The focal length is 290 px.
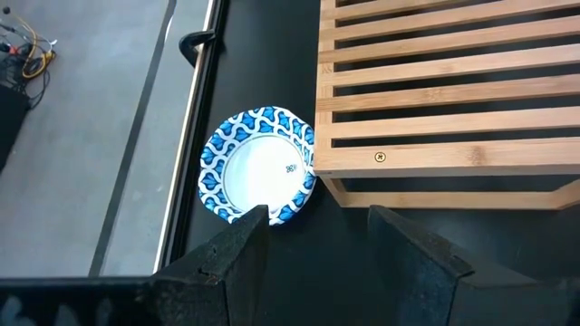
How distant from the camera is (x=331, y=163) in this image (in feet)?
0.825

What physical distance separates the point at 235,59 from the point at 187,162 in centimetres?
21.6

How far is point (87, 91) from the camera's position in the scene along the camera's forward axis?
6.551 ft

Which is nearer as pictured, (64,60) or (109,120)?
(109,120)

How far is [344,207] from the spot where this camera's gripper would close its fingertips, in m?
0.301

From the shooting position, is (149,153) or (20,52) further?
(20,52)

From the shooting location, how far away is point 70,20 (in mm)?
2355

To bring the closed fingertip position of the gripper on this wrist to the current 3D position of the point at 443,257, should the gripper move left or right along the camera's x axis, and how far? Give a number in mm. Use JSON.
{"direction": "right", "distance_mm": 24}

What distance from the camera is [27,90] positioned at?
2.211 metres

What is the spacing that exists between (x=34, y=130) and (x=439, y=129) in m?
2.631

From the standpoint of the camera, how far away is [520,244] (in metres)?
0.331

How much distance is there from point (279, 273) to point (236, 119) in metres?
0.236

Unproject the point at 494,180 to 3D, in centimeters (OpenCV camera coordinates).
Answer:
(25.1, 1.8, 36.2)

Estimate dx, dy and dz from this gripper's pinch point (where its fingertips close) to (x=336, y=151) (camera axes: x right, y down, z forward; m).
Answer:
(0.028, -0.031, 0.144)

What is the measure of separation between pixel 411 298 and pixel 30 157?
102.08 inches

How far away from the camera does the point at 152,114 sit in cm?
173.3

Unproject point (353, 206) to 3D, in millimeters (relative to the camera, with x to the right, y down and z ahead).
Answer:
(82, 55, 392)

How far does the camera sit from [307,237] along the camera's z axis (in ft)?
1.325

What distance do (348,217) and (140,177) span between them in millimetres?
1515

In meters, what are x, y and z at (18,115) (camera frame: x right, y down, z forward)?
(-1.940, -0.358, 2.056)

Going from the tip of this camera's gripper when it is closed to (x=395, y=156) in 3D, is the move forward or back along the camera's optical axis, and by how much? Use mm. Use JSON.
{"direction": "forward", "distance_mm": 129}

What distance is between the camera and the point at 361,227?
388 millimetres

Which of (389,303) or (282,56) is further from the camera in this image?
(282,56)

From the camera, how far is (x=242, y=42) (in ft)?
1.840

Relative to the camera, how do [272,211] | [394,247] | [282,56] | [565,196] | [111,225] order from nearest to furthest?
[394,247], [565,196], [272,211], [282,56], [111,225]

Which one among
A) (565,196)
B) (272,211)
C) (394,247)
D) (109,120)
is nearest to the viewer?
(394,247)

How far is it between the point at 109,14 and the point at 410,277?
2859 millimetres
